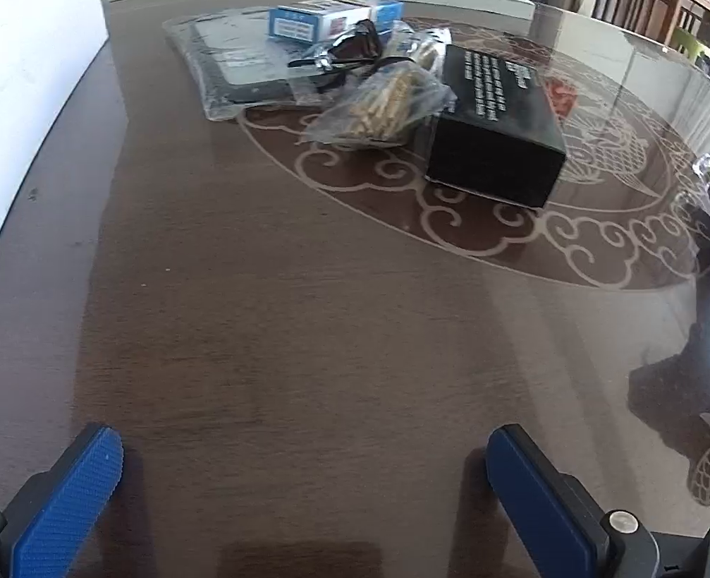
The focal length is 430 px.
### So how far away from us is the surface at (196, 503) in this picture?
96 mm.

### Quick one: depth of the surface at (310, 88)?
212 mm.

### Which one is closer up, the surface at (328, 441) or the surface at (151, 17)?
The surface at (328, 441).

